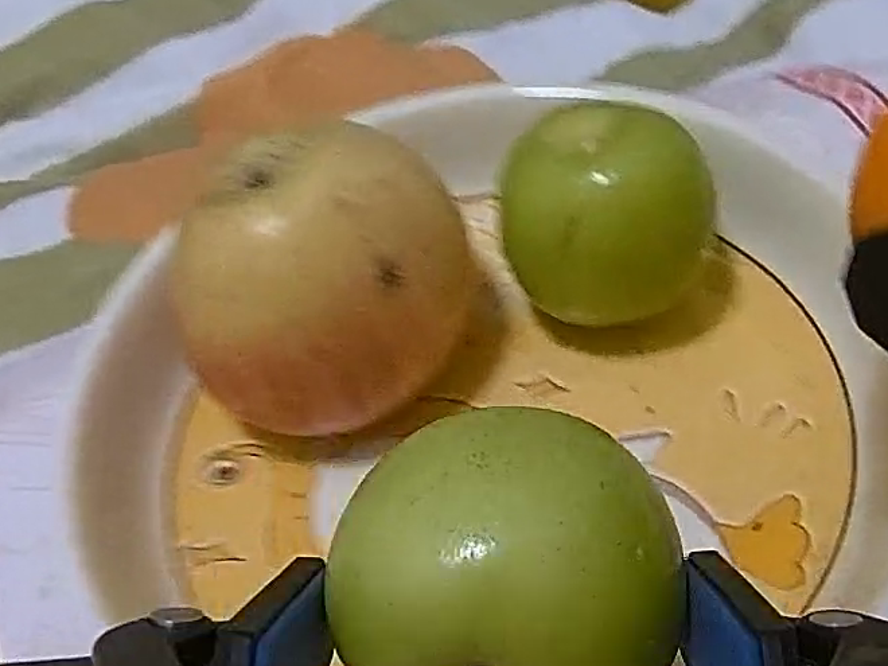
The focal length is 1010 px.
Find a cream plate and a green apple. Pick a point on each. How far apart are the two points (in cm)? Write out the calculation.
Cream plate: at (790, 446), depth ≈ 22.2 cm
Green apple: at (506, 560), depth ≈ 12.7 cm
Gap in the image plane ≈ 6.5 cm
Depth gap = 22.2 - 12.7 = 9.5 cm
Straight-line distance = √(gap in the image plane² + depth gap²) = √(6.5² + 9.5²) = 11.5 cm
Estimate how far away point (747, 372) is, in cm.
23.8
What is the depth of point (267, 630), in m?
0.12
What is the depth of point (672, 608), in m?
0.14
